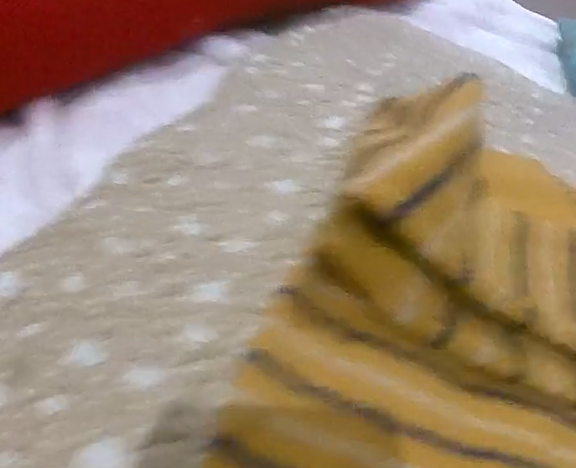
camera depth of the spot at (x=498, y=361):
238 millimetres
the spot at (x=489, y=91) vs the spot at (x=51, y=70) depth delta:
232 millimetres
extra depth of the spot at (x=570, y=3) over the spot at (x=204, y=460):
1567 millimetres
